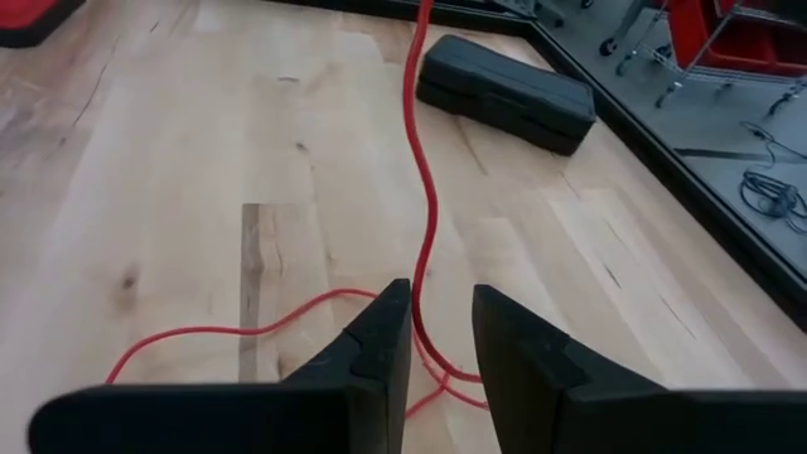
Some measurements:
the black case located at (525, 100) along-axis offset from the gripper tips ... 0.268 m.
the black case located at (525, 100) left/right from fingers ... 0.091 m right.
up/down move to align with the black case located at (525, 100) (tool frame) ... 0.036 m up.
